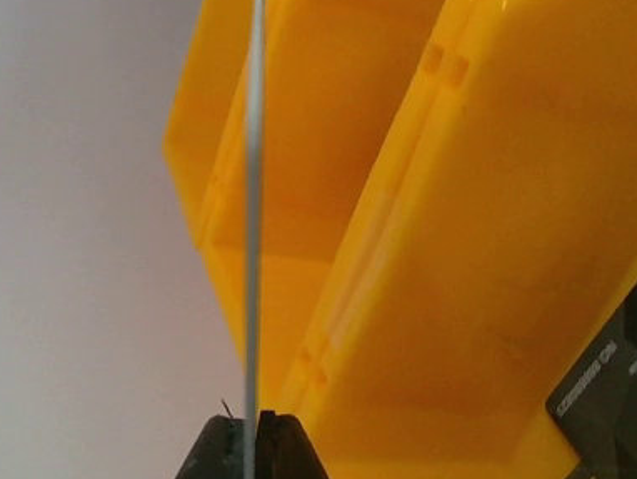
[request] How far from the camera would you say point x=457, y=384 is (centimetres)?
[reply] 19.1
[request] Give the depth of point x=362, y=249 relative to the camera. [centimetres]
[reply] 16.9
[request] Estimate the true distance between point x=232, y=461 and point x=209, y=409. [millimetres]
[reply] 336
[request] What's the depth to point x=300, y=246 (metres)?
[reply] 0.294
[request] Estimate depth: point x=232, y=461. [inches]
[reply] 3.1
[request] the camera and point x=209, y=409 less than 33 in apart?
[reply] yes
